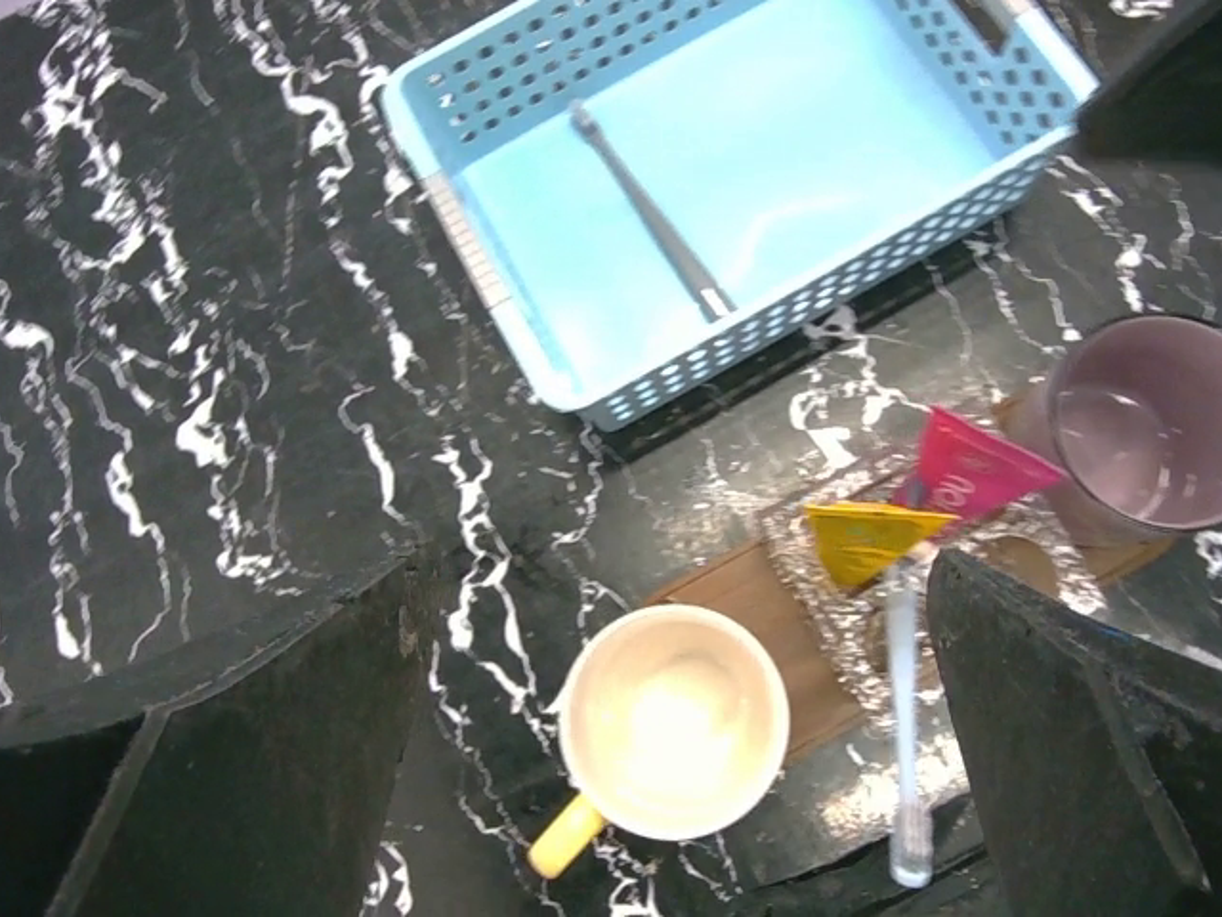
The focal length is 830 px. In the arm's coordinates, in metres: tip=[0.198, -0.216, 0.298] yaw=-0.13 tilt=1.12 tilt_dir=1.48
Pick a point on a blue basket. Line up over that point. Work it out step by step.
Blue basket: at (829, 132)
Where the gripper would land: (719, 618)
Gap right in the picture ≈ 0.060 m
Gap up in the picture ≈ 0.283 m
Picture right, in the arm's axes = (cos(yaw), sin(yaw)) = (cos(-0.13), sin(-0.13)) = (0.992, -0.130)
Picture up, in the arm's axes = (-sin(yaw), cos(yaw)) = (0.130, 0.992)
Move = gap right × picture right + gap up × picture up = 0.060 × (0.992, -0.130) + 0.283 × (0.130, 0.992) = (0.096, 0.273) m
New position = tip + move = (0.198, -0.216) + (0.096, 0.273) = (0.294, 0.057) m
Length of the move = √(0.096² + 0.273²) = 0.289 m
Lined up to begin with (within 0.02 m)? 0.289 ≥ 0.02, so no
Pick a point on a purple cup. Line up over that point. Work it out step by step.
Purple cup: at (1156, 415)
Where the gripper would land: (719, 618)
Gap right in the picture ≈ 0.203 m
Gap up in the picture ≈ 0.098 m
Picture right, in the arm's axes = (cos(yaw), sin(yaw)) = (cos(-0.13), sin(-0.13)) = (0.992, -0.130)
Picture up, in the arm's axes = (-sin(yaw), cos(yaw)) = (0.130, 0.992)
Move = gap right × picture right + gap up × picture up = 0.203 × (0.992, -0.130) + 0.098 × (0.130, 0.992) = (0.214, 0.071) m
New position = tip + move = (0.198, -0.216) + (0.214, 0.071) = (0.412, -0.145) m
Length of the move = √(0.214² + 0.071²) = 0.225 m
Lined up to begin with (within 0.02 m)? 0.225 ≥ 0.02, so no
